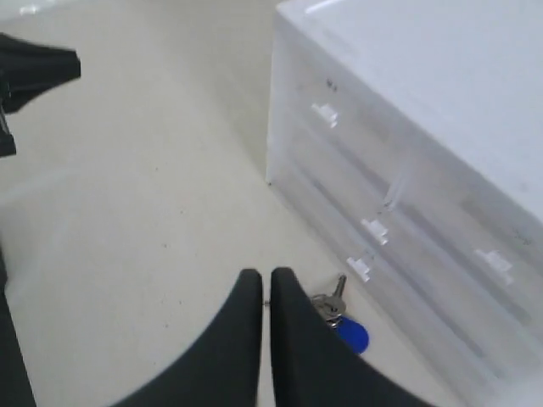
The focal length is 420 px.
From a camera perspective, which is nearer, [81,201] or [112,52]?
[81,201]

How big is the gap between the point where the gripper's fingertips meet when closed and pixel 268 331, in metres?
0.018

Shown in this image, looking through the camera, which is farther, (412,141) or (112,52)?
(112,52)

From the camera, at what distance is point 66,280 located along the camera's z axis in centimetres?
46.4

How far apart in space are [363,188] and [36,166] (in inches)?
17.23

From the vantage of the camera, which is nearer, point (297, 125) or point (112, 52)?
point (297, 125)

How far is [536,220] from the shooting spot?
0.804ft

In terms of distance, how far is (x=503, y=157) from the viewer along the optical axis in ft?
0.904

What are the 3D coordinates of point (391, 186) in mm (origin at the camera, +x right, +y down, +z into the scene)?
(96, 0, 333)

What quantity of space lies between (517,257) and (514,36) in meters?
0.214

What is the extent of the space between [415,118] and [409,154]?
27 mm

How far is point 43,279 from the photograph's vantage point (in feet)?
1.521

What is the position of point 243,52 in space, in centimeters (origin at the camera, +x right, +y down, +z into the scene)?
(-4.8, -23.7, 74.5)

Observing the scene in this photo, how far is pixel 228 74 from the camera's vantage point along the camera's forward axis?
2.313 ft

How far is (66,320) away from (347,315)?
293 mm

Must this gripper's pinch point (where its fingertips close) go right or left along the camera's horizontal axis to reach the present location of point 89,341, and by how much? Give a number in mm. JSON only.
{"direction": "left", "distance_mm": 181}

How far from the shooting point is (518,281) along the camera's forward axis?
0.260 m

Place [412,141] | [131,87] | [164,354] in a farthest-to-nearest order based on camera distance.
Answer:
[131,87] → [164,354] → [412,141]

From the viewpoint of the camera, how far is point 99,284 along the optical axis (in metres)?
0.462

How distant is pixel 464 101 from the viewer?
1.014 ft

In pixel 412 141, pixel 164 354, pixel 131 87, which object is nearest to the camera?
pixel 412 141

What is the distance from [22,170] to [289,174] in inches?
13.93

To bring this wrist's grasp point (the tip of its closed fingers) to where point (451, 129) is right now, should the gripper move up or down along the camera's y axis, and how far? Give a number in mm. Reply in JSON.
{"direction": "up", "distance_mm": 71}

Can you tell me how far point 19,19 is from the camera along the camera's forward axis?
0.775 metres

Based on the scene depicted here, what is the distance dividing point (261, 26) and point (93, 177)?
43.9 centimetres

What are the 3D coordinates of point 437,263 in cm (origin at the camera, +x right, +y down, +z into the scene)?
(13.2, 6.1, 33.2)

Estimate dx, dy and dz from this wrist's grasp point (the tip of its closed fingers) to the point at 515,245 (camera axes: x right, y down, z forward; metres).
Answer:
(0.143, 0.003, 0.126)
